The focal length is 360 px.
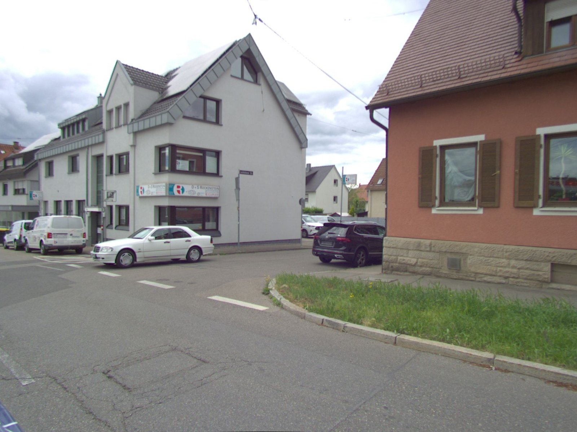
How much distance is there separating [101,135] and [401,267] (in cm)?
1992

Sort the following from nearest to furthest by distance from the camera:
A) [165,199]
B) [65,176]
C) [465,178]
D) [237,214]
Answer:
[465,178] < [165,199] < [237,214] < [65,176]

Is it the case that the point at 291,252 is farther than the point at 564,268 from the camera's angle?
Yes

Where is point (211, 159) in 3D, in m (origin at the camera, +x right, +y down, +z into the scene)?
(-4.25, -3.02, 19.57)

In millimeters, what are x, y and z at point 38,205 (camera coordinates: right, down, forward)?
(-21995, -924, 30221)

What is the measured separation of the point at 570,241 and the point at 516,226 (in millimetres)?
938

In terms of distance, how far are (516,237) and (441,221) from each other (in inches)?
62.2

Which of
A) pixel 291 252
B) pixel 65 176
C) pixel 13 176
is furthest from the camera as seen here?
pixel 13 176

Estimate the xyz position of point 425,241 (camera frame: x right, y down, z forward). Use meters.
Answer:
(3.48, 0.62, 9.40)

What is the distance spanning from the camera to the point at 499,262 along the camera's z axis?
8.35 m

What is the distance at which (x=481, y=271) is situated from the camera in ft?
28.1

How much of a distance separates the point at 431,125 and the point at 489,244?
3162 millimetres

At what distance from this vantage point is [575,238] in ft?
24.8

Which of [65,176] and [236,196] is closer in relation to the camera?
[236,196]

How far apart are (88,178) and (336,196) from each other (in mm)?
41428

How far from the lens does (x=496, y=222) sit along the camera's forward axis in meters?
8.43

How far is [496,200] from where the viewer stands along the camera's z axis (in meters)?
8.39

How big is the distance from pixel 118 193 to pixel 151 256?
10.0m

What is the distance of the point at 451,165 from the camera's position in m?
9.28

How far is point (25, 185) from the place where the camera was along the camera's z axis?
34.8m

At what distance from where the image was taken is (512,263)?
26.8 feet

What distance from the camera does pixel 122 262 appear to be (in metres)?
11.8

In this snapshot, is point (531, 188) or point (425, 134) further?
point (425, 134)
